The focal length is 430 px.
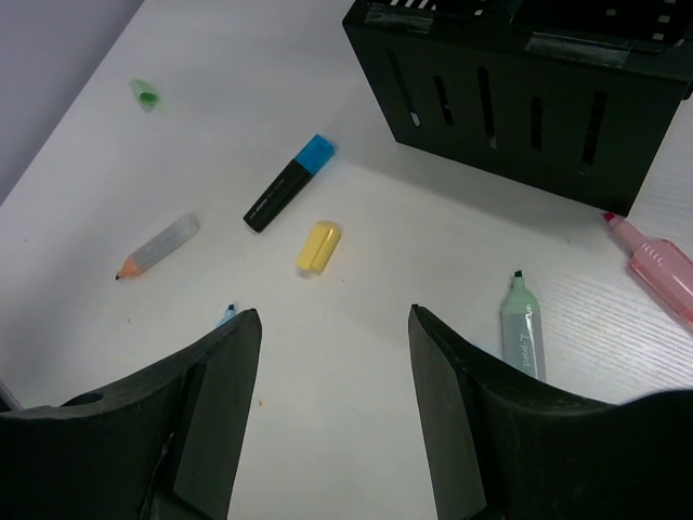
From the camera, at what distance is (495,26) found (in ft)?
0.724

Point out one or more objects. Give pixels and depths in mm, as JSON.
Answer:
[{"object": "yellow highlighter", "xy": [318, 247], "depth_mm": 348}, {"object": "table", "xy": [379, 434], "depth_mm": 293}, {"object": "blue-capped marker", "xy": [287, 197], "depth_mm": 388}, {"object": "pencil", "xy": [160, 245], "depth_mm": 422}, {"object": "teal highlighter", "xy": [523, 337], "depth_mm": 272}]

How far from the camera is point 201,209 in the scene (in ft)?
1.421

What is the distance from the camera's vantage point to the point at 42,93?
59.7 centimetres

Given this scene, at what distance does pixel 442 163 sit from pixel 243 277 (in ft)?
0.653

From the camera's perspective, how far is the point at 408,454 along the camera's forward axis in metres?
0.282

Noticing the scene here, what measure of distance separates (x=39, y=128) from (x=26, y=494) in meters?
0.730

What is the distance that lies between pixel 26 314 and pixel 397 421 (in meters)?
0.441

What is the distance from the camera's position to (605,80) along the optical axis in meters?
0.197

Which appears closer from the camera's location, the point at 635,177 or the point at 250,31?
the point at 635,177

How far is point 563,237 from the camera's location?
29.6cm

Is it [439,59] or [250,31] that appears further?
[250,31]

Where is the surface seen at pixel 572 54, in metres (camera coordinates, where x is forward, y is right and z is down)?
(0.199, 0.105, -0.098)

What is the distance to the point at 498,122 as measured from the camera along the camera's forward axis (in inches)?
10.64

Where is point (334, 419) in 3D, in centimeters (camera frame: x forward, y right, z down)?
(30.9, -1.1, 11.3)

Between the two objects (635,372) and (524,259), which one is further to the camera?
(524,259)

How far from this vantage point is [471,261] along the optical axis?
0.314m
